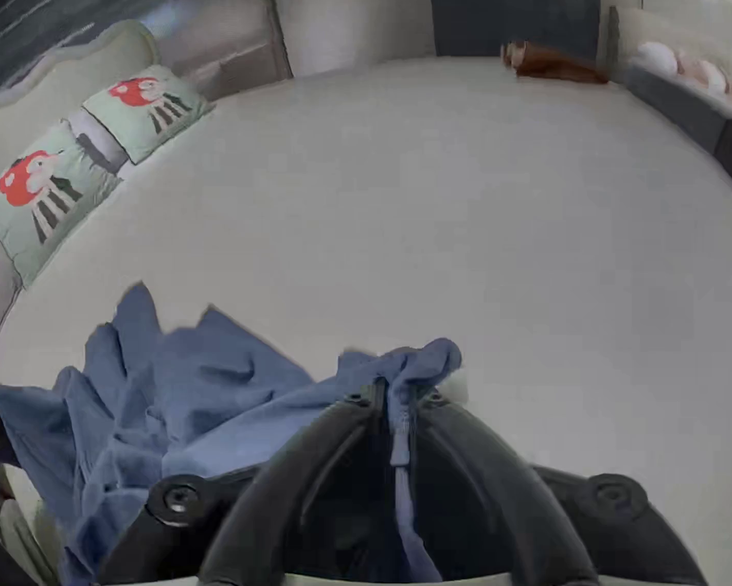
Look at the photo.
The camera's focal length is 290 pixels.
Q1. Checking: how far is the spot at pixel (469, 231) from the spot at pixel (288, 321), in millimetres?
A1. 166 millimetres

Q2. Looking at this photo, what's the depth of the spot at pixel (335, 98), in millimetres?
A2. Close to 598 millimetres.

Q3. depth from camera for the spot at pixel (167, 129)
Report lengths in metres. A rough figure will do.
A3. The depth is 0.77 metres.

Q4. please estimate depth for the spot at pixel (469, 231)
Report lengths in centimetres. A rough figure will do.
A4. Approximately 24 centimetres.

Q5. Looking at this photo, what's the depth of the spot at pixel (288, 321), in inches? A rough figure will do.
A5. Its depth is about 9 inches.

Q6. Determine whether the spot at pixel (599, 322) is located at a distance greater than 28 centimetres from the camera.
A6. no

